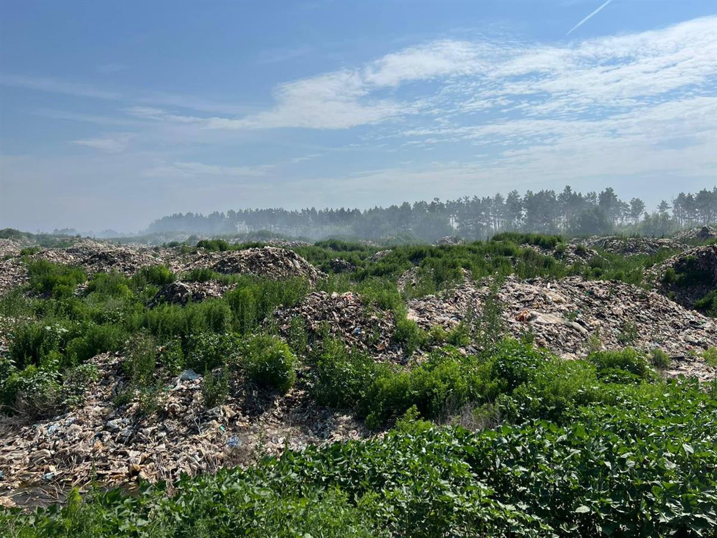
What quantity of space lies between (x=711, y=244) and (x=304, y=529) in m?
20.4

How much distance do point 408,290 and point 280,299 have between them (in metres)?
3.69

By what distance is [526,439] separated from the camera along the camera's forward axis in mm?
3820

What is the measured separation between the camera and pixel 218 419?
5.70 m

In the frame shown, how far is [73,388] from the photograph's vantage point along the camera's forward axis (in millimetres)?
6328

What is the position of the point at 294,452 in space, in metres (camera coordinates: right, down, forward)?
(-0.59, 1.69, 4.07)

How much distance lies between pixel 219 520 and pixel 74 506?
1.15 m

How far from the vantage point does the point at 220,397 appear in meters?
5.99

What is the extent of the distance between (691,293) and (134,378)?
15680mm

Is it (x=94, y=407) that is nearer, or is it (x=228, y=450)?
(x=228, y=450)

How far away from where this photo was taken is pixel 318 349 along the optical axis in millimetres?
7234

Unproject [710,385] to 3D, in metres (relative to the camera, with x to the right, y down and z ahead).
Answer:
(4.96, 1.64, 6.23)

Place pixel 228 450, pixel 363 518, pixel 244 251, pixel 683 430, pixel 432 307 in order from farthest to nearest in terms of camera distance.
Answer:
pixel 244 251 > pixel 432 307 > pixel 228 450 > pixel 683 430 > pixel 363 518

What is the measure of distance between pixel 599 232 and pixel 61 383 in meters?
86.9

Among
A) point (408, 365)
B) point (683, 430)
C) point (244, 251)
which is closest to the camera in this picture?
point (683, 430)

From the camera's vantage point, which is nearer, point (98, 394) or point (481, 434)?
point (481, 434)

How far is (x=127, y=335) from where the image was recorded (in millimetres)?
7641

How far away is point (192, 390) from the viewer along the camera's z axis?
20.6 feet

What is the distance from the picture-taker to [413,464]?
11.7 feet

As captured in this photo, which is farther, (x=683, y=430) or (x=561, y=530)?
(x=683, y=430)

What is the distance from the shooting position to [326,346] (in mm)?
7121

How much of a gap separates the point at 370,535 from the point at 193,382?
4283 mm

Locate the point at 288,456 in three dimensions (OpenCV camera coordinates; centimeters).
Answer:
(-62, 165, 390)
